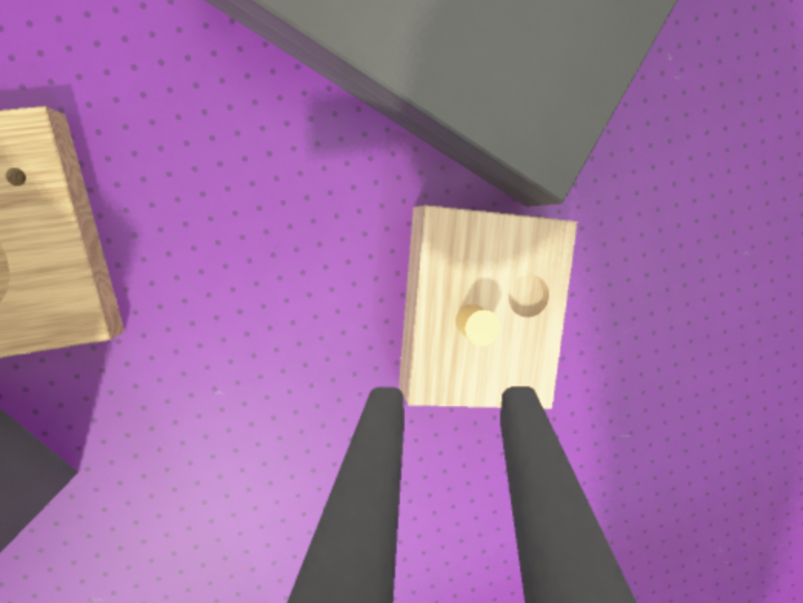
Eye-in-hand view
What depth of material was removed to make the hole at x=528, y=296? 6 millimetres
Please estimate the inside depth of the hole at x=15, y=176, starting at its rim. 11 millimetres
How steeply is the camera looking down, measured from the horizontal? 79°
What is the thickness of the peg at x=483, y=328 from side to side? 12 millimetres
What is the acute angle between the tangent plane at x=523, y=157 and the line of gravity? 90°
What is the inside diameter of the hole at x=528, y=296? 15 millimetres
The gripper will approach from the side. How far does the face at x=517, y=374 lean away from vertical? 90°
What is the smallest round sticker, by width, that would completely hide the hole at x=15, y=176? 5 millimetres
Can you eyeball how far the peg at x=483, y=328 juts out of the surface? 14 millimetres
